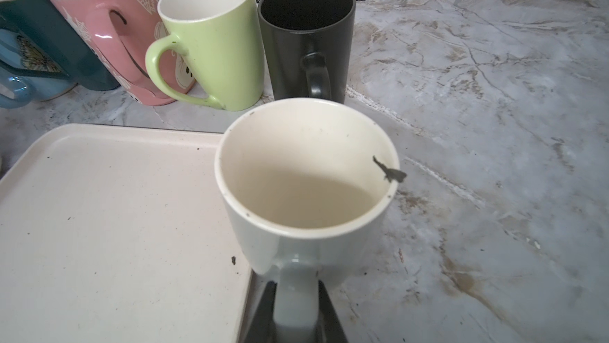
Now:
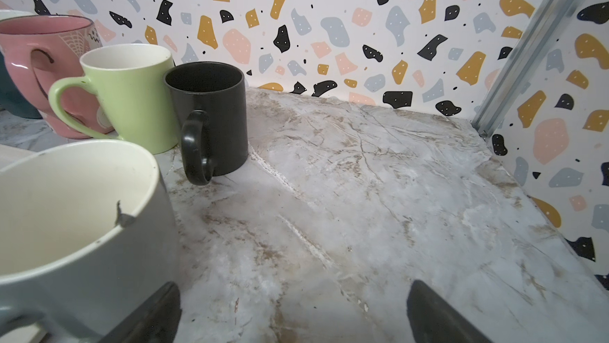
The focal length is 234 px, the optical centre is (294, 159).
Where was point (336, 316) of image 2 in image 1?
[508, 257]
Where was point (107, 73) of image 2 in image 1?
[199, 25]
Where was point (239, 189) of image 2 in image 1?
hidden
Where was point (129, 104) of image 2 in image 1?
[224, 59]
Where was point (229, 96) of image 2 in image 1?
[342, 27]
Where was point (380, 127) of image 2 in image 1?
[488, 26]
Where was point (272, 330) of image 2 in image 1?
[446, 276]
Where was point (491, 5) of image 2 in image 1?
out of view
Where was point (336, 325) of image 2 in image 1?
[510, 265]
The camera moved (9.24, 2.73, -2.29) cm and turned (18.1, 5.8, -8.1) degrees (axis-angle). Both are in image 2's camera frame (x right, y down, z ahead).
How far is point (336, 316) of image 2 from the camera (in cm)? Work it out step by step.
In image 1: (508, 257)
Lens distortion: small, but non-square pixels can throw off triangulation
Depth by eye ≈ 17.4 cm
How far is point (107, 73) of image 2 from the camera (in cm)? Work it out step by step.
In image 1: (199, 25)
Lens distortion: small, but non-square pixels can throw off triangulation
Depth by eye ≈ 21.6 cm
